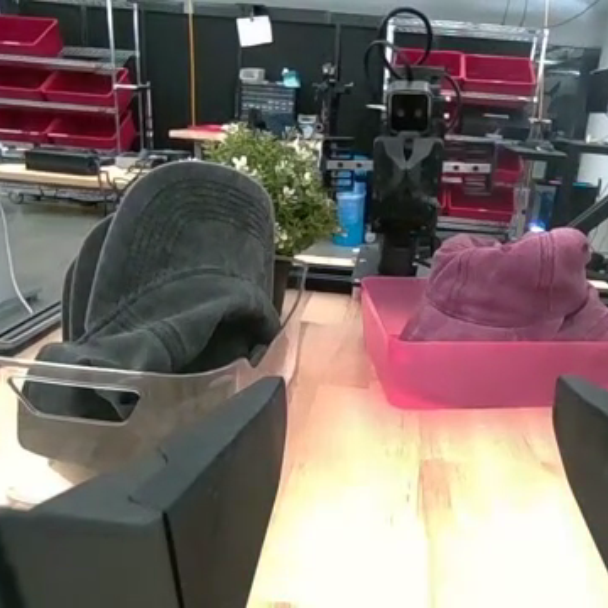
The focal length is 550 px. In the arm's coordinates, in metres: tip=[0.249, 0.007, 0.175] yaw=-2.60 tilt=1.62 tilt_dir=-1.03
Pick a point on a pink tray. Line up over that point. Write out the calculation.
Pink tray: at (434, 374)
Where the gripper would land: below the picture
Offset right in the picture: about 0.059 m
Offset up in the picture: about 0.364 m
Picture right, in the arm's axes = (cos(yaw), sin(yaw)) = (cos(-2.60), sin(-2.60)) = (-0.857, -0.516)
Picture up, in the arm's axes = (-sin(yaw), cos(yaw)) = (0.516, -0.857)
Move = offset right * picture right + offset up * picture up = 0.059 * (-0.857, -0.516) + 0.364 * (0.516, -0.857) = (0.137, -0.342) m
Goal = tip + move = (0.249, 0.007) + (0.137, -0.342) = (0.386, -0.335) m
Length of the move = sqrt(0.137^2 + (-0.342)^2) = 0.368 m
Lined up to begin with (within 0.02 m)? 0.368 >= 0.02, so no
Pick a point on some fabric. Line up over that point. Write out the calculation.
Fabric: at (510, 294)
Where the gripper would land: below the picture
Offset right in the picture: about 0.121 m
Offset up in the picture: about 0.381 m
Picture right, in the arm's axes = (cos(yaw), sin(yaw)) = (cos(-2.60), sin(-2.60)) = (-0.857, -0.516)
Picture up, in the arm's axes = (-sin(yaw), cos(yaw)) = (0.516, -0.857)
Move = offset right * picture right + offset up * picture up = 0.121 * (-0.857, -0.516) + 0.381 * (0.516, -0.857) = (0.093, -0.389) m
Goal = tip + move = (0.249, 0.007) + (0.093, -0.389) = (0.342, -0.382) m
Length of the move = sqrt(0.093^2 + (-0.389)^2) = 0.400 m
Lined up to begin with (within 0.02 m)? 0.400 >= 0.02, so no
